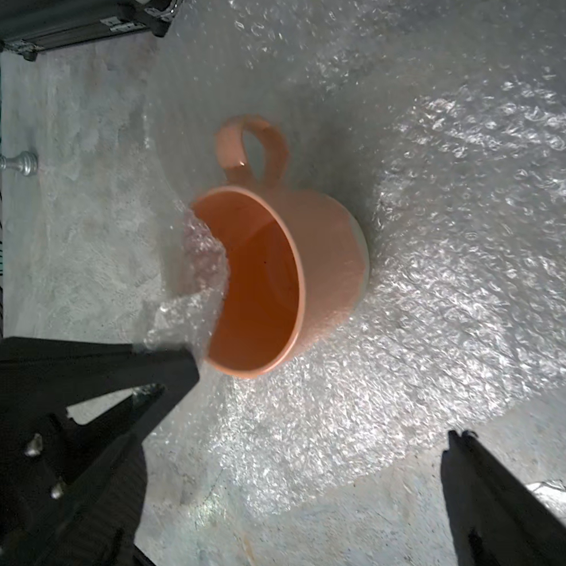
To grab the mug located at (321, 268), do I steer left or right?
right
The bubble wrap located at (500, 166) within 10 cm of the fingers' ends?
No
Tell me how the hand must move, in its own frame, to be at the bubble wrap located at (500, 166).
Right: 11.4 cm, up: 2.6 cm, forward: 14.2 cm
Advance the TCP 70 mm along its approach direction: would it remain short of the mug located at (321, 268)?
Yes
